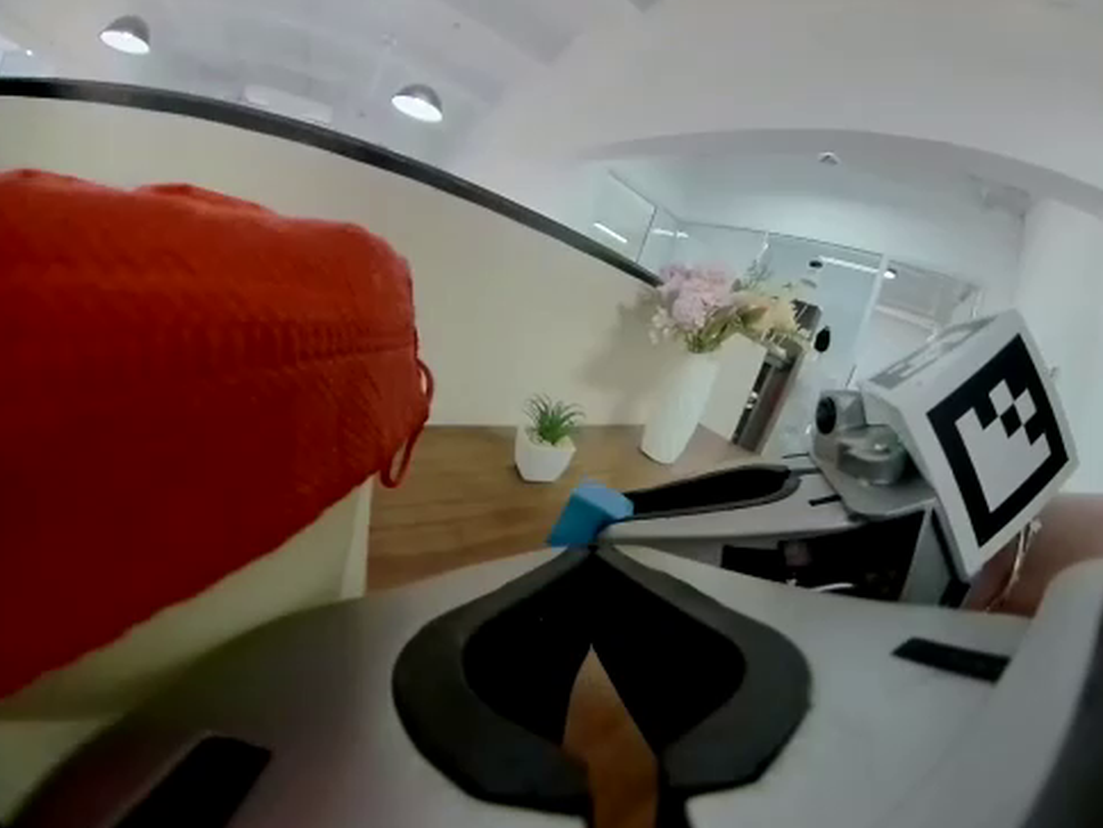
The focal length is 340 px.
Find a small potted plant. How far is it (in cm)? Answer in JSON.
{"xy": [545, 441], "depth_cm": 35.0}
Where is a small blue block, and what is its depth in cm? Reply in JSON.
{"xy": [595, 507], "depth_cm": 14.8}
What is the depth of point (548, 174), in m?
3.16
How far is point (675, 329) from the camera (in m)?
0.43
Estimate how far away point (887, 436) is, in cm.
11.1
